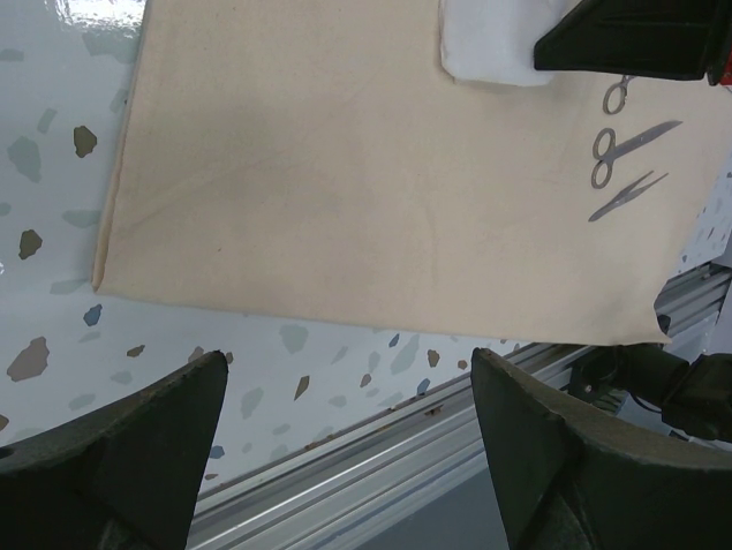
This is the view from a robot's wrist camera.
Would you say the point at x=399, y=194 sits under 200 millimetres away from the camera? No
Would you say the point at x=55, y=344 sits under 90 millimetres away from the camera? No
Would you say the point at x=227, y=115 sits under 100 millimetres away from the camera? No
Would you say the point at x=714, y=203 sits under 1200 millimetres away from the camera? Yes
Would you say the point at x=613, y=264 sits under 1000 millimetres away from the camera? Yes
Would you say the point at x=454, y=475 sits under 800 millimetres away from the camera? Yes
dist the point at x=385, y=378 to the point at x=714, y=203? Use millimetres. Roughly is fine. Approximately 518 millimetres
